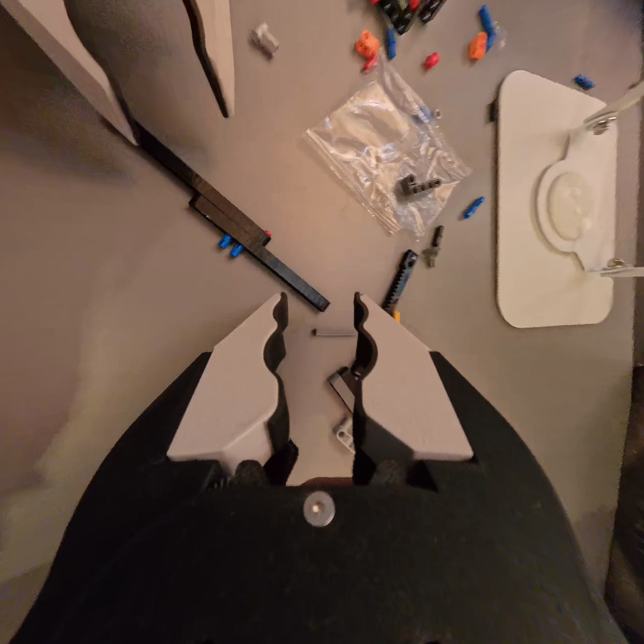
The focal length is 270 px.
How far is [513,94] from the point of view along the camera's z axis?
23.6cm

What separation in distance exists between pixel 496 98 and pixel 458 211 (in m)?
0.108

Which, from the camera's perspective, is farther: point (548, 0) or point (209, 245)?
point (548, 0)

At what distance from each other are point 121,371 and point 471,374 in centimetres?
25.7

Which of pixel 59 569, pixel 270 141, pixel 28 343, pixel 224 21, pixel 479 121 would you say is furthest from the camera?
pixel 479 121

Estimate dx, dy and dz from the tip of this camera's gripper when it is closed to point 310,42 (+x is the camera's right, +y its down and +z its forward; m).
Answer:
(-0.008, -0.170, 0.026)

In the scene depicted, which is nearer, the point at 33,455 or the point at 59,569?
the point at 59,569

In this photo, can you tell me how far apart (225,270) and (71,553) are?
0.461 feet

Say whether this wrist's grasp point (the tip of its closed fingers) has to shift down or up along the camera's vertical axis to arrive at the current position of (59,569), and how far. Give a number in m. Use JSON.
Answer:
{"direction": "down", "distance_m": 0.056}

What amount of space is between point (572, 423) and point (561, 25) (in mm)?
390

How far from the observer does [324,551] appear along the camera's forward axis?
4.4cm

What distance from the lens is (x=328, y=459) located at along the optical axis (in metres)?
0.193

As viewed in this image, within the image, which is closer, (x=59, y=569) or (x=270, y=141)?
(x=59, y=569)

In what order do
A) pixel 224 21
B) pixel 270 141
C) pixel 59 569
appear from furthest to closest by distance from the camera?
pixel 270 141 > pixel 224 21 > pixel 59 569

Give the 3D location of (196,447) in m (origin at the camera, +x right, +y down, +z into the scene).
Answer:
(-0.030, 0.029, 0.063)

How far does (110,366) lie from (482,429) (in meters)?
0.176

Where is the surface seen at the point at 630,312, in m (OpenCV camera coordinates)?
(0.355, -0.011, 0.311)

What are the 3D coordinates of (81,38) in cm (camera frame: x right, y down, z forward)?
(-12.4, -14.6, 13.9)

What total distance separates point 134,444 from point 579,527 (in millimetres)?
440

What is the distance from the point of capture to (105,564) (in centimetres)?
4.5

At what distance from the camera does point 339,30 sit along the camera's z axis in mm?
185

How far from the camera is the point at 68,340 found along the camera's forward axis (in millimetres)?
141

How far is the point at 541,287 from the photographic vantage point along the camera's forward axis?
0.257 metres

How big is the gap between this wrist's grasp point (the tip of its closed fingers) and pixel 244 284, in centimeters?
5.3

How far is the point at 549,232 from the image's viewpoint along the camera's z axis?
250 millimetres

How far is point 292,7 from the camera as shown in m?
0.174

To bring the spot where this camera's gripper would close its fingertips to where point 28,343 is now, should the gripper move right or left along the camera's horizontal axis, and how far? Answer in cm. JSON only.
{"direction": "left", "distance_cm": 14.8}
